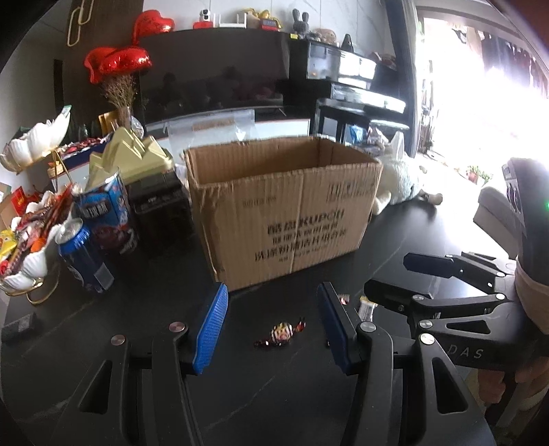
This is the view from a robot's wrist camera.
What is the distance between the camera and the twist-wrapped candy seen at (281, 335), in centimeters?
21 centimeters
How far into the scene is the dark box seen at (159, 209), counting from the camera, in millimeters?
319 millimeters
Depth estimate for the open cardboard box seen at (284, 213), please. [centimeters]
22 centimeters
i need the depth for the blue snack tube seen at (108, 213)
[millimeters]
250 millimeters
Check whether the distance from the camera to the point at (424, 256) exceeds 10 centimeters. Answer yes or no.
yes
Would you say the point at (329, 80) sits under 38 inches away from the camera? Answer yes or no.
no
